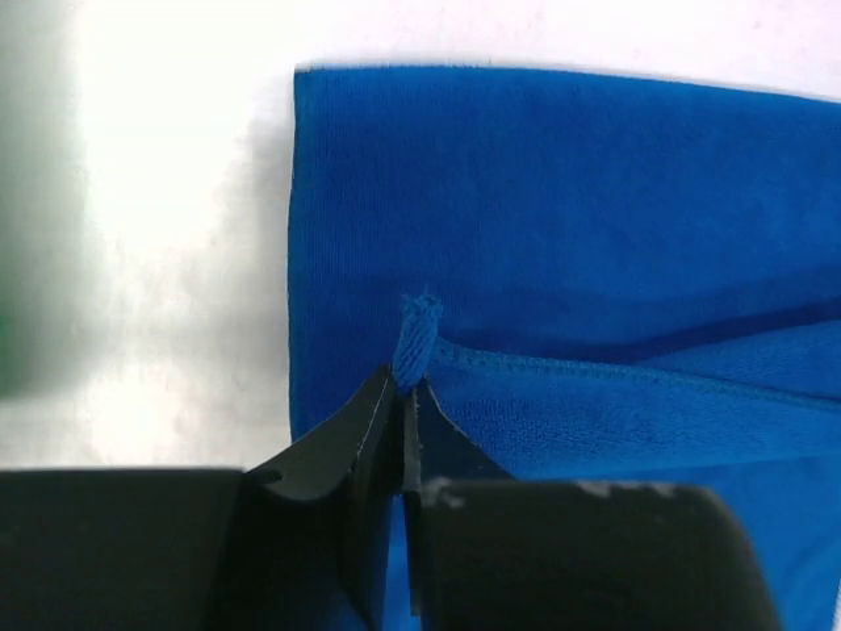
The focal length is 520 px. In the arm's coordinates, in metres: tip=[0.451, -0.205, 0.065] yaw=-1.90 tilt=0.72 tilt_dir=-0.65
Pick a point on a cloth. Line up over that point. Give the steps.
Cloth: at (623, 242)
Where the gripper would land: (379, 351)
Offset right in the picture ≈ 0.098 m
Offset up in the picture ≈ 0.037 m
Picture right, in the arm's axes = (cos(yaw), sin(yaw)) = (cos(-1.90), sin(-1.90)) = (-0.323, -0.946)
Picture up, in the arm's axes = (-sin(yaw), cos(yaw)) = (0.946, -0.323)
Move = offset right * picture right + offset up * picture up = 0.098 * (-0.323, -0.946) + 0.037 * (0.946, -0.323) = (0.003, -0.105) m
Target = tip + move = (0.451, -0.205) + (0.003, -0.105) = (0.454, -0.310) m
Distance to move = sqrt(0.003^2 + (-0.105)^2) = 0.105 m
Lined up to begin with (within 0.02 m)? 0.105 >= 0.02, so no
